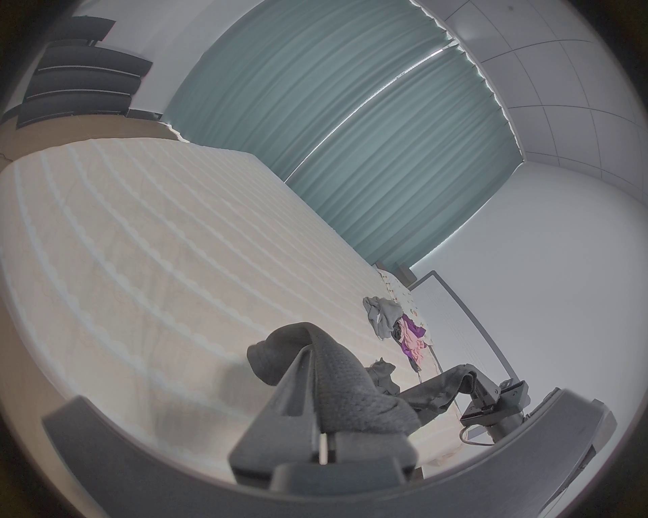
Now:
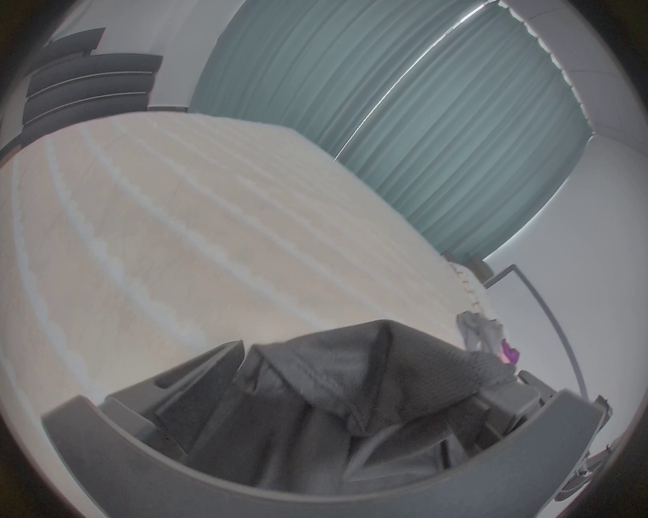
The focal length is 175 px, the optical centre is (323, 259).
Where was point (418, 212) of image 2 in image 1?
[354, 227]
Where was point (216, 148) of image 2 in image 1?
[208, 177]
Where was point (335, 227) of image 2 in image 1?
[274, 231]
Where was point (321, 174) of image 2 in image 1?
[271, 196]
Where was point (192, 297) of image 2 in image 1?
[213, 247]
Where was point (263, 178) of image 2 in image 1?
[235, 200]
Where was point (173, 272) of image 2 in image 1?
[205, 238]
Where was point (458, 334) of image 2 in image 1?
[363, 309]
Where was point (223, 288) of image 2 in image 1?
[224, 247]
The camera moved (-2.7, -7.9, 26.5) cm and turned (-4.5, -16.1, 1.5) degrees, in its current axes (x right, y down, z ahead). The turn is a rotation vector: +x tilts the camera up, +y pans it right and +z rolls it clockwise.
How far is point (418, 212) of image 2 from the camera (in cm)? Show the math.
Match in image 1: (354, 227)
Lens distortion: too large to triangulate
Depth by eye: about 134.3 cm
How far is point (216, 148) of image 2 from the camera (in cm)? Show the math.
Match in image 1: (208, 177)
Lens distortion: too large to triangulate
Depth by eye: about 28.5 cm
